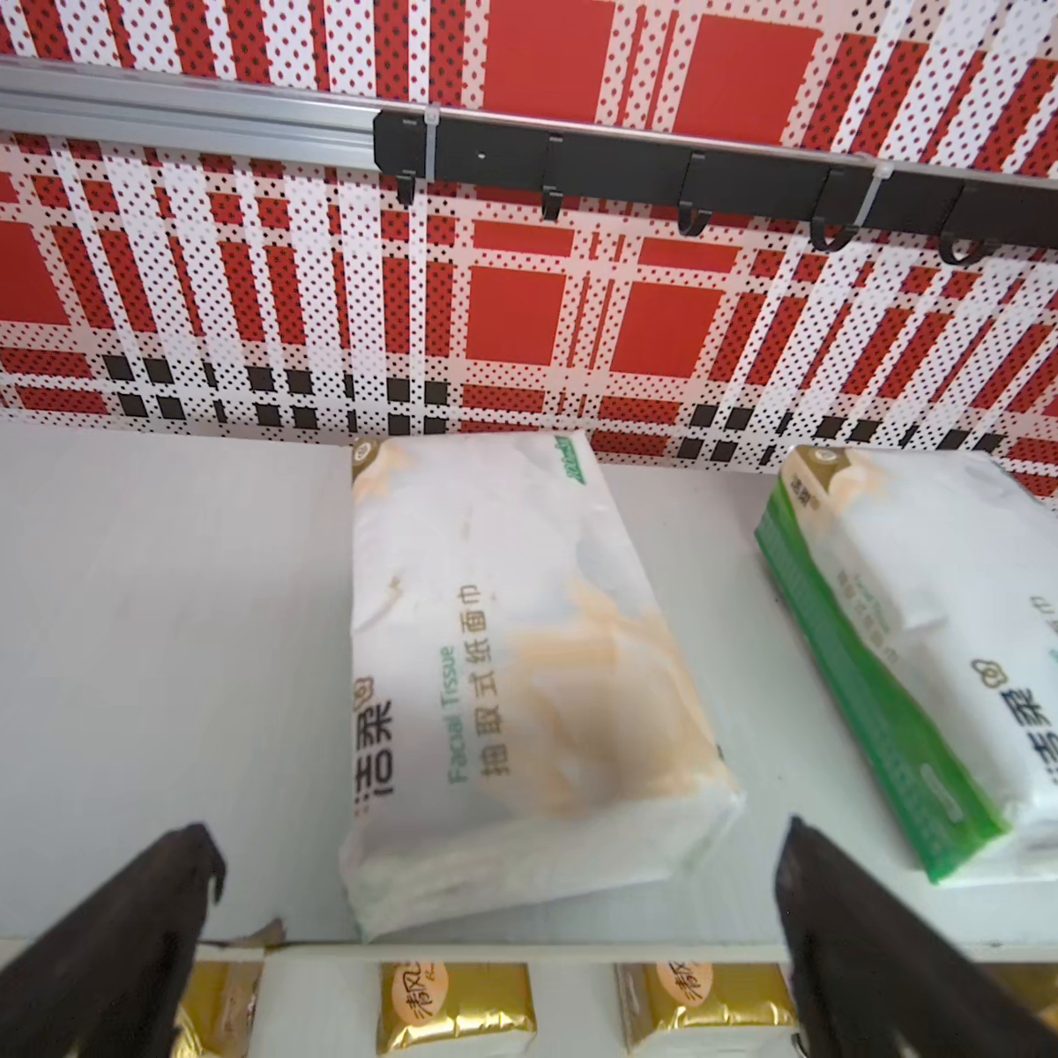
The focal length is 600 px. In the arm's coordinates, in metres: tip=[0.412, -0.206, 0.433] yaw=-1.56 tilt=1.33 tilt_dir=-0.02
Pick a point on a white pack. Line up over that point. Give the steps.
White pack: at (544, 780)
Going straight down, the gripper lands at: (452, 995)
Gap right in the picture ≈ 0.014 m
Gap up in the picture ≈ 0.023 m
Picture right, in the arm's axes = (cos(yaw), sin(yaw)) = (cos(-1.56), sin(-1.56)) = (0.011, -1.000)
Picture up, in the arm's axes = (-sin(yaw), cos(yaw)) = (1.000, 0.011)
Move = gap right × picture right + gap up × picture up = 0.014 × (0.011, -1.000) + 0.023 × (1.000, 0.011) = (0.023, -0.014) m
New position = tip + move = (0.412, -0.206) + (0.023, -0.014) = (0.435, -0.220) m
Distance to move = √(0.023² + (-0.014)²) = 0.027 m
Already lined up (within 0.02 m)? 0.027 ≥ 0.02, so no
